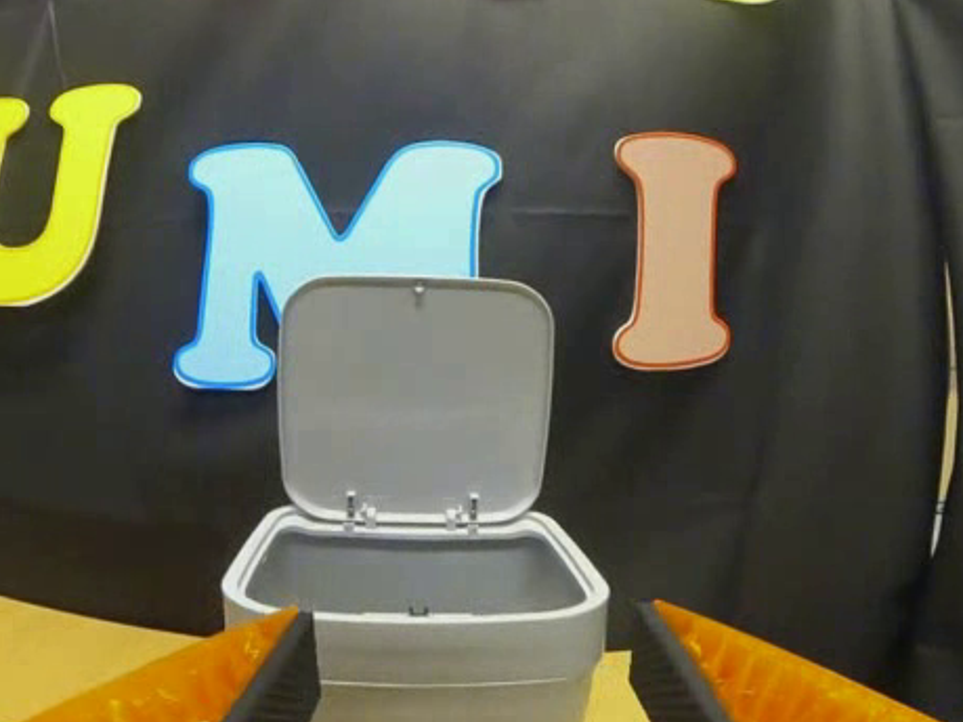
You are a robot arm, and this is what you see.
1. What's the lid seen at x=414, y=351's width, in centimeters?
roughly 19 cm
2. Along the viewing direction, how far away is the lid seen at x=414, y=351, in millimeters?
roughly 460 mm
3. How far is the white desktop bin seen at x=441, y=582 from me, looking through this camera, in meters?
roughly 0.48 m
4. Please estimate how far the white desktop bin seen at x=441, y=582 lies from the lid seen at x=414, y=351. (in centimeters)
roughly 20 cm
